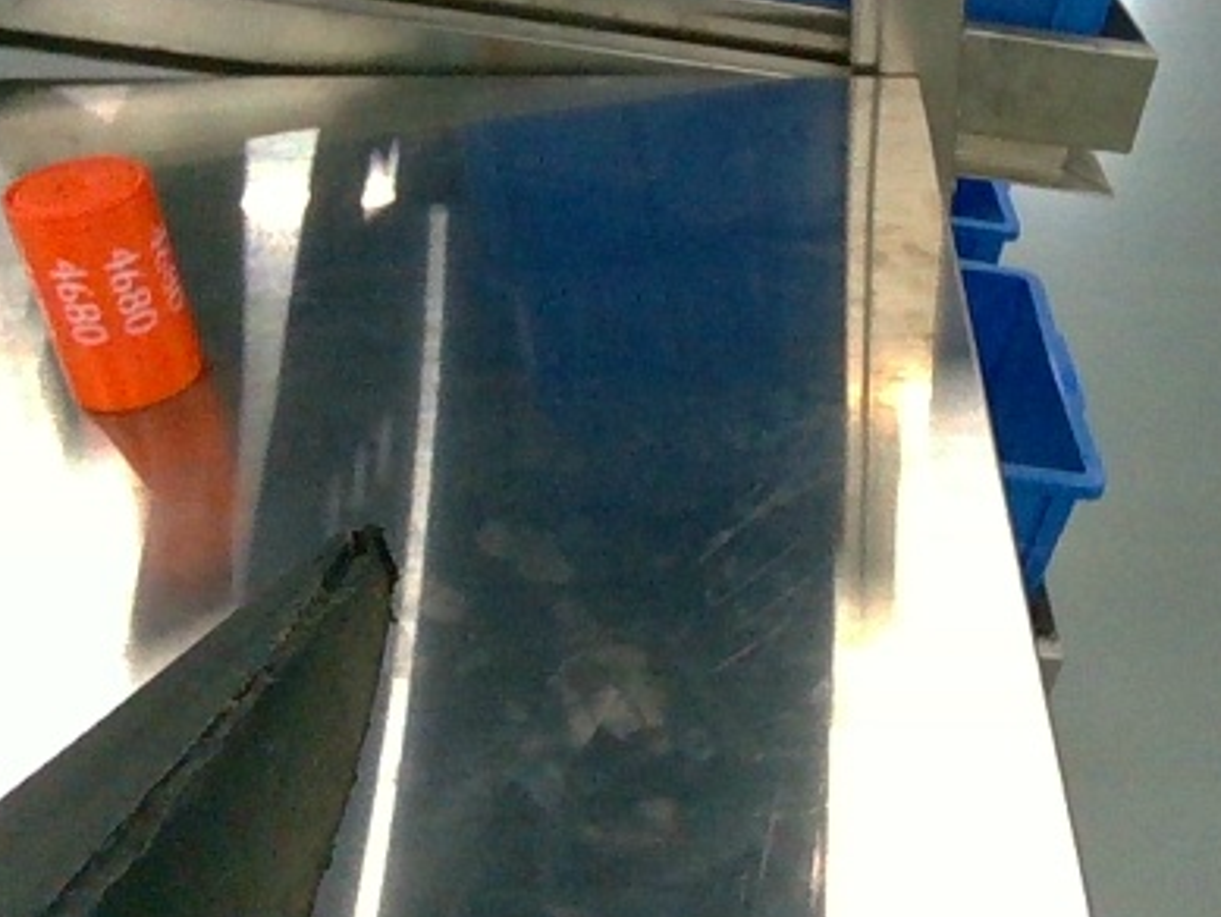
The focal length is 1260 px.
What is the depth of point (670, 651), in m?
0.36
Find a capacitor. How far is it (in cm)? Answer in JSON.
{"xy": [108, 281], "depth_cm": 43.5}
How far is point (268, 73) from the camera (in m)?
0.78
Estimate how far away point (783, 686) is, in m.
0.35
